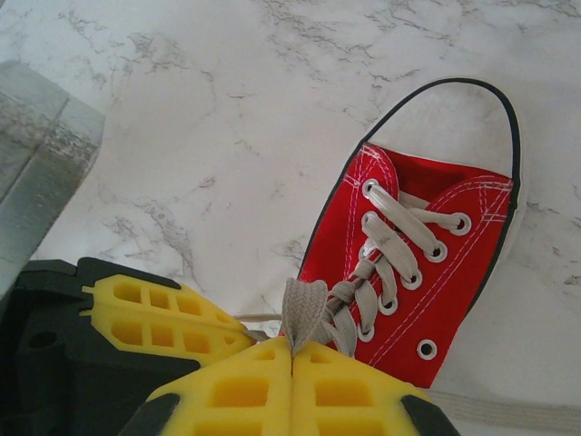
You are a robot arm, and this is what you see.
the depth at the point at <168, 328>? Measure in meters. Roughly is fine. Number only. 0.12
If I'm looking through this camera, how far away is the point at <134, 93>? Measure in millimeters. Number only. 321
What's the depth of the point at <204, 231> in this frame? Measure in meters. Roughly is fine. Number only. 0.25
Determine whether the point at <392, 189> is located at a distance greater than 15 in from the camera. No.
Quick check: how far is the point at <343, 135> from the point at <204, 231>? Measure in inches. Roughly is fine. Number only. 4
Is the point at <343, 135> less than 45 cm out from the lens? Yes.
